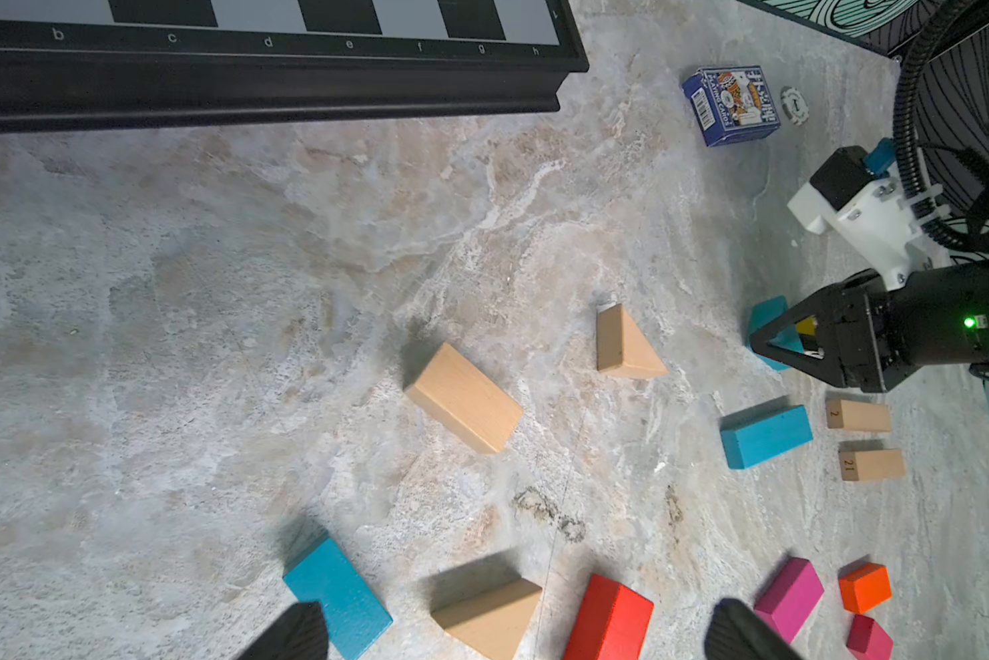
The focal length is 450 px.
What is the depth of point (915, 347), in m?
0.294
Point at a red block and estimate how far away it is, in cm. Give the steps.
Pixel: (603, 650)
Opposite edges: (573, 632), (638, 655)
Apparent size = √((638 - 573)² + (655 - 632)²) = 69 px
Actual size ≈ 3.8 cm
Distance from the camera = focal length × actual size / apparent size = 450 × 3.8 / 69 = 24.8 cm
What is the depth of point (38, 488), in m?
0.188
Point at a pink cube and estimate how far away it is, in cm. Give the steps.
Pixel: (785, 606)
Opposite edges: (772, 582), (811, 611)
Apparent size = √((811 - 772)² + (611 - 582)²) = 49 px
Actual size ≈ 3.6 cm
Distance from the camera = focal length × actual size / apparent size = 450 × 3.6 / 49 = 33.1 cm
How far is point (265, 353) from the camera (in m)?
0.231
